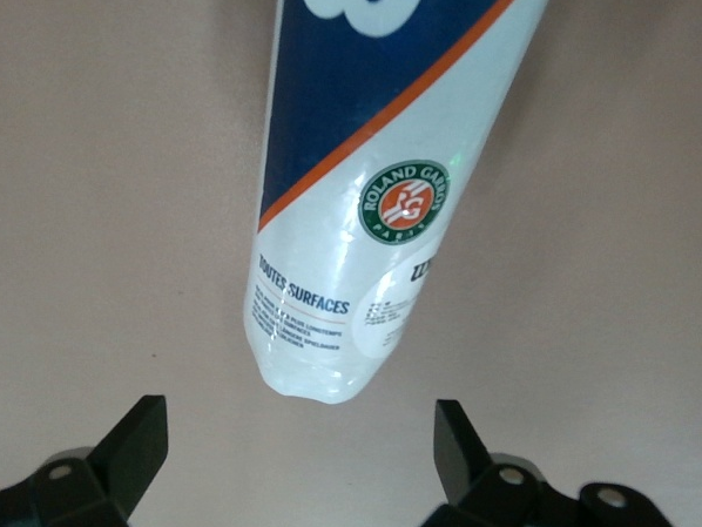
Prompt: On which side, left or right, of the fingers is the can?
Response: Right.

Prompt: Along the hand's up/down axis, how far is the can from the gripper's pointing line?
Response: Up 11.3 centimetres.

